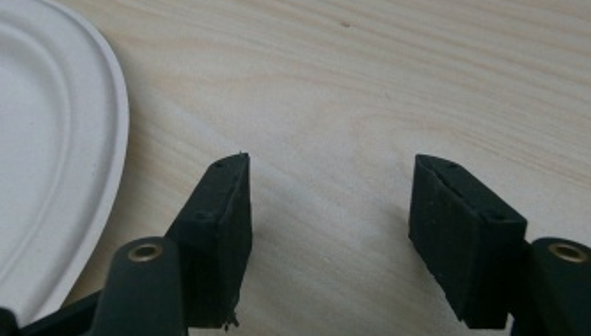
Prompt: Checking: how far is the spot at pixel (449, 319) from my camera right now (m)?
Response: The depth is 0.100 m.

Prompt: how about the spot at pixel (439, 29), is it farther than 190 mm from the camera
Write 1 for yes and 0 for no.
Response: 0

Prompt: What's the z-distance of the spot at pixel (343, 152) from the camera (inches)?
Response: Maybe 4.9 in.

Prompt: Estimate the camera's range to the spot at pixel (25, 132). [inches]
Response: About 5.2 in.

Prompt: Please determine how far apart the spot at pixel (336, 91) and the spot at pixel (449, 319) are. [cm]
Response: I get 7.9 cm.

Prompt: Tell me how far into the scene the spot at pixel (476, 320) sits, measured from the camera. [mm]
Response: Approximately 72 mm.

